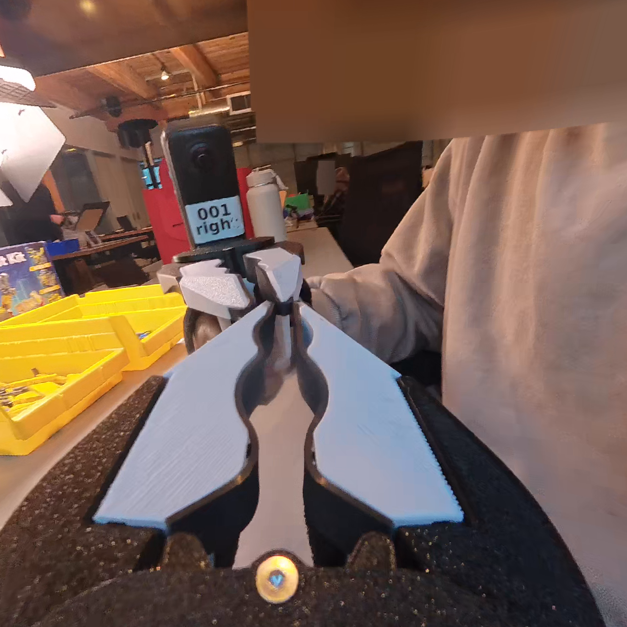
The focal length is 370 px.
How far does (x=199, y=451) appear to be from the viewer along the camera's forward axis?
0.072m

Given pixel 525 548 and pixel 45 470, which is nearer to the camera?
pixel 525 548

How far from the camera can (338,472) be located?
7.0cm

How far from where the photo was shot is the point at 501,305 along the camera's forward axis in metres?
0.266

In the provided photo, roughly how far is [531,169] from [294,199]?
14.109 ft

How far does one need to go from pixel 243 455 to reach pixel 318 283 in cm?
36.8

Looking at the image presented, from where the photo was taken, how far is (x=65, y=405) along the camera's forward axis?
431 mm

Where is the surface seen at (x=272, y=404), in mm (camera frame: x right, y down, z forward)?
(-52, 113, 441)

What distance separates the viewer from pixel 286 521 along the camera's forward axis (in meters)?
0.268

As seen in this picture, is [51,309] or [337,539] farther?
[51,309]

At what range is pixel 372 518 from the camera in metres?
0.063

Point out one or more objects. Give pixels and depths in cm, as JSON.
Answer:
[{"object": "sweatshirt", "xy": [562, 334], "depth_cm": 21.1}]

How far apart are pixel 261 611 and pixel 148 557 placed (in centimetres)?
2.1

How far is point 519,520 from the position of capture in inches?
2.51

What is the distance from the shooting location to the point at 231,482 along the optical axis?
66 millimetres

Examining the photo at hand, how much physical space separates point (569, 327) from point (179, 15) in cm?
462.7

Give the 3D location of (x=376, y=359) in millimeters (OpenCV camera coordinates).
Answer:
(17, 14, 105)

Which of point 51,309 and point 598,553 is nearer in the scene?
point 598,553
